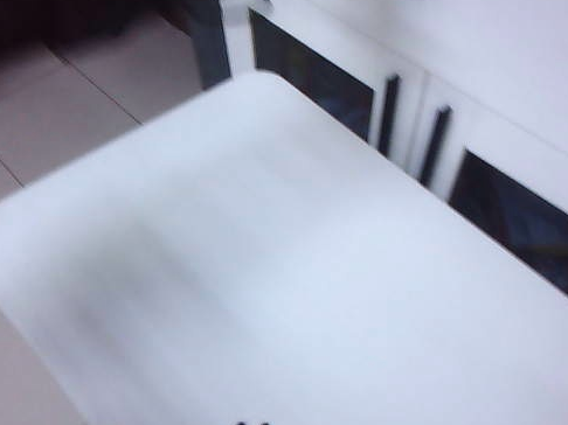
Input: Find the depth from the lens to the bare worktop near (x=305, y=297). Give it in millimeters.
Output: 562 mm.
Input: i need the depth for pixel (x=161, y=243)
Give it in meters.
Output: 0.611 m.
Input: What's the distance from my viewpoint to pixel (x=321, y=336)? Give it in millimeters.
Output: 535 mm.
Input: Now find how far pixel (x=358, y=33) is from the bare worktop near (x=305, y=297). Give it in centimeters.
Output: 32.8 cm.
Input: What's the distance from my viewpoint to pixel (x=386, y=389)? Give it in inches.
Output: 19.7 in.
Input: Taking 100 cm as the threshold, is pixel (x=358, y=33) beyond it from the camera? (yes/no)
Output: No.
